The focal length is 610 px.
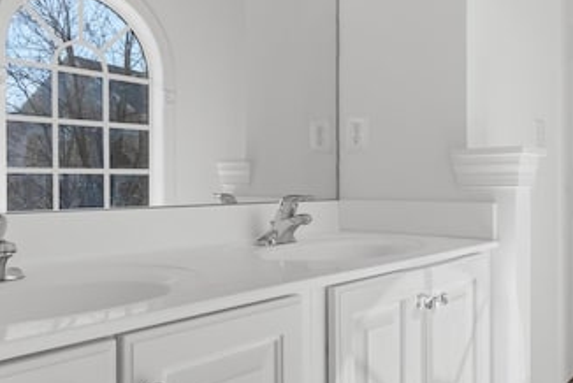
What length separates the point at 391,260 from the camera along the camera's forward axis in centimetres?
123

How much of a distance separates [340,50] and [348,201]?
510 mm

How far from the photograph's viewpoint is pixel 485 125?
73.6 inches

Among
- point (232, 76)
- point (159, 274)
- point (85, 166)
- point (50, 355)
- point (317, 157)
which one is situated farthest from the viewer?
point (317, 157)

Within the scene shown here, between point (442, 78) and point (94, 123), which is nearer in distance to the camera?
point (94, 123)

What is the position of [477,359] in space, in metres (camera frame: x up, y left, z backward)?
(-0.44, -0.50, -1.56)

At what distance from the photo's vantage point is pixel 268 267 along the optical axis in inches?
44.5

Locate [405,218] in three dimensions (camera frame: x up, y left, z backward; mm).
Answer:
(-84, -366, -1856)

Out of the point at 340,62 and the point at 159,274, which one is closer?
the point at 159,274

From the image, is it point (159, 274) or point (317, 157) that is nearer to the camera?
point (159, 274)

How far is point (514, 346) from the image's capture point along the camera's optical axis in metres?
1.65

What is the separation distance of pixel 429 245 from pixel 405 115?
1.66 feet

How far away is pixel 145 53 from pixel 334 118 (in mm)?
786

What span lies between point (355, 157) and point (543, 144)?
0.80 metres

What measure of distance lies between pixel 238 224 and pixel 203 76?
400 millimetres

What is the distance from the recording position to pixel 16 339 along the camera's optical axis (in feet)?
2.04

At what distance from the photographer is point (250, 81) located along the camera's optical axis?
5.71ft

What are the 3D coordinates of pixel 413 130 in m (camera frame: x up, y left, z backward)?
(0.19, -0.39, -1.87)

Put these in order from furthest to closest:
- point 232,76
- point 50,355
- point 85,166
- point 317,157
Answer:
point 317,157 → point 232,76 → point 85,166 → point 50,355

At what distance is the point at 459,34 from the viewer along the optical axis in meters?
1.76

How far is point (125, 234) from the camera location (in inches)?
54.0

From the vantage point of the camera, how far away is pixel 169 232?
57.8 inches

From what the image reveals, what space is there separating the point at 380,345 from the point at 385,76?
1.01m
